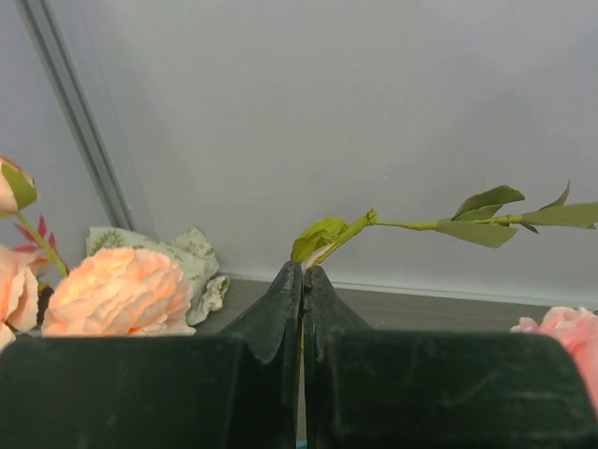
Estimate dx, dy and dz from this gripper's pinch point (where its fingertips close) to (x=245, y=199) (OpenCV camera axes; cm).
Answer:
(-9.5, -6.2, 56.6)

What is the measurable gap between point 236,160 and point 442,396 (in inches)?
25.95

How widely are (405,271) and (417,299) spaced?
0.183 feet

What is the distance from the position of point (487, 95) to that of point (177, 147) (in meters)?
0.48

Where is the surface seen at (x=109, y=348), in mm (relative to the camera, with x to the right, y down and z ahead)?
(-16, 10, 34)

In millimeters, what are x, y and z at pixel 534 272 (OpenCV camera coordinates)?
(417, 85, 701)

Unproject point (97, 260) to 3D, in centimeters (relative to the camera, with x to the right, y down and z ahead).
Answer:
(-10.5, 1.9, 21.2)

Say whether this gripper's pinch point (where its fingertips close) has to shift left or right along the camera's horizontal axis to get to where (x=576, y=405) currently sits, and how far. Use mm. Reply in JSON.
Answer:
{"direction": "right", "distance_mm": 21}

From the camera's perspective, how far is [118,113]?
25.74 inches

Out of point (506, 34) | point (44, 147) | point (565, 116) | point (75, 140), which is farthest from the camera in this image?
point (75, 140)

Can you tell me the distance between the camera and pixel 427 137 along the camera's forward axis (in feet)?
1.93

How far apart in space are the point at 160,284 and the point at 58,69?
532 mm

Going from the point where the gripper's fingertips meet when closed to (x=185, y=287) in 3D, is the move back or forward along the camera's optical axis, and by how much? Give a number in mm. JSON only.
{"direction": "forward", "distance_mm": 86}

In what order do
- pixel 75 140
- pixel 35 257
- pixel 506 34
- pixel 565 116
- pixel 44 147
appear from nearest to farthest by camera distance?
pixel 35 257, pixel 506 34, pixel 565 116, pixel 44 147, pixel 75 140

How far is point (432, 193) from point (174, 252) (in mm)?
463

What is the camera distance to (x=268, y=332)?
0.277ft

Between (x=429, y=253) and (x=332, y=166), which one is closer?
(x=332, y=166)

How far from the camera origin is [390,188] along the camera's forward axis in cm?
65.0

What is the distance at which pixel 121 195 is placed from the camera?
75.4 cm

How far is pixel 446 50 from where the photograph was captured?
51.3 centimetres

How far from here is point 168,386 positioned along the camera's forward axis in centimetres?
3.2

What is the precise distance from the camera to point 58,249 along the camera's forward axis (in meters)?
0.64

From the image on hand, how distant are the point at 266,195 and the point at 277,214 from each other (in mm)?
43

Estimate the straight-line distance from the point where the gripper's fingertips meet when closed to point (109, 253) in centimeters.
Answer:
12.0

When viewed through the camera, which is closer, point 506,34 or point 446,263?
point 506,34

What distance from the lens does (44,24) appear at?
0.55 m

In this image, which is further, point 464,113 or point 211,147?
point 211,147
